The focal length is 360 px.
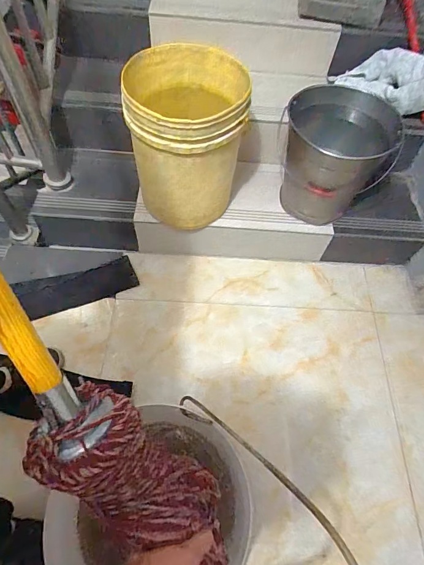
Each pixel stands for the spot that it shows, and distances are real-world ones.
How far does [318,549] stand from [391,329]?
0.625 metres

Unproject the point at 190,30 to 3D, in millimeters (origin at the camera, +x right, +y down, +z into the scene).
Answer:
(-66, -786, 1126)

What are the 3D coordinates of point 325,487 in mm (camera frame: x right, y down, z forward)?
(271, 489, 861)

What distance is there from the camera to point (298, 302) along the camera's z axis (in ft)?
3.618

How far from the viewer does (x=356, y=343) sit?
1068 mm

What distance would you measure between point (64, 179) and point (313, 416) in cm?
96.6

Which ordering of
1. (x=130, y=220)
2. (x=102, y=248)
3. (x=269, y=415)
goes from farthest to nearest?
1. (x=102, y=248)
2. (x=130, y=220)
3. (x=269, y=415)

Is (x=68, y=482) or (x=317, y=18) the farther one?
(x=317, y=18)

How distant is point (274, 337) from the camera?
3.455ft

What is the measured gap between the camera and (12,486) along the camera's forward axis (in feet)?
2.790

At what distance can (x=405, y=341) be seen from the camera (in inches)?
42.50

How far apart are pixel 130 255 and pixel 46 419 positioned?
2.823ft

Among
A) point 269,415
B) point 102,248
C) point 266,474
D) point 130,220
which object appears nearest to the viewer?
point 266,474

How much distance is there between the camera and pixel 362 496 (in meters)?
0.860

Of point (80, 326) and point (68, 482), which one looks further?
point (80, 326)

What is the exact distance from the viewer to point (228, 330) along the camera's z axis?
105.4 cm

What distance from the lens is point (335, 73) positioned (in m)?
1.236

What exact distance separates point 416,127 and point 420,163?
0.111 m

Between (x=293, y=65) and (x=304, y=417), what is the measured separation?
1136 mm

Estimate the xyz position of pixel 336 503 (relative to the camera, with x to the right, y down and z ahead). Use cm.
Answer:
(29.2, 51.7, 84.5)

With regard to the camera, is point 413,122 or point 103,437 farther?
point 413,122

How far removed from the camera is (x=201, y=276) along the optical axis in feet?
3.738

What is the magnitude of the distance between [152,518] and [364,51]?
4.656 ft
